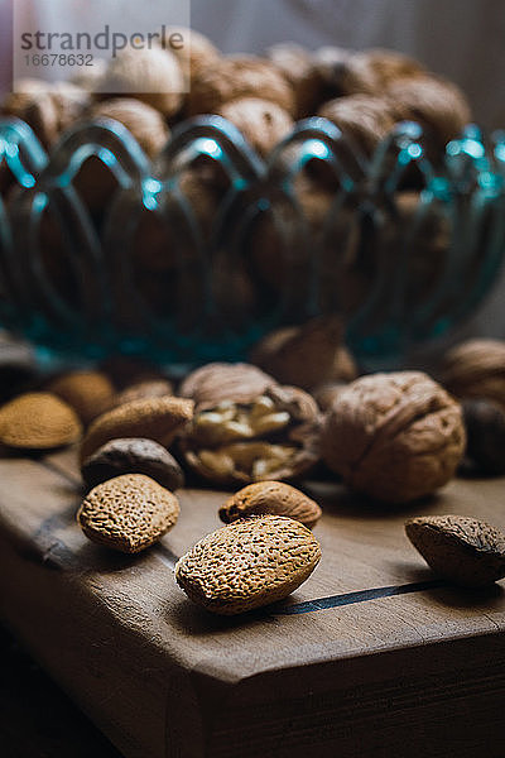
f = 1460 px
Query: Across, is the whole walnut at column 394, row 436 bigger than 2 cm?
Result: Yes.
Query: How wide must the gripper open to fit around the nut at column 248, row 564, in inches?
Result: ~0.7 in.
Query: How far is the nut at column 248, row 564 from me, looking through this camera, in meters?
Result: ~0.306 m.
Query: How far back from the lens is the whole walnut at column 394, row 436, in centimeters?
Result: ~37.0 cm.
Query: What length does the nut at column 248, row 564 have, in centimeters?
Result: ~3.0 cm.
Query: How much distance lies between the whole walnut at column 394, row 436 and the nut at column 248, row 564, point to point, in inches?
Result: ~3.1 in.
